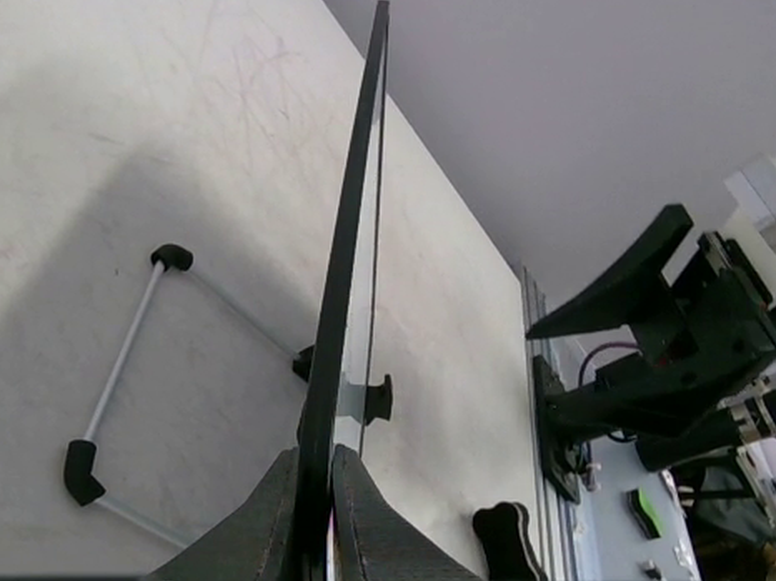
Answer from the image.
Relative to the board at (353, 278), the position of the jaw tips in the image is lower.
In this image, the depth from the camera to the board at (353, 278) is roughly 6 in.
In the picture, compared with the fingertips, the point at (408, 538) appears lower.
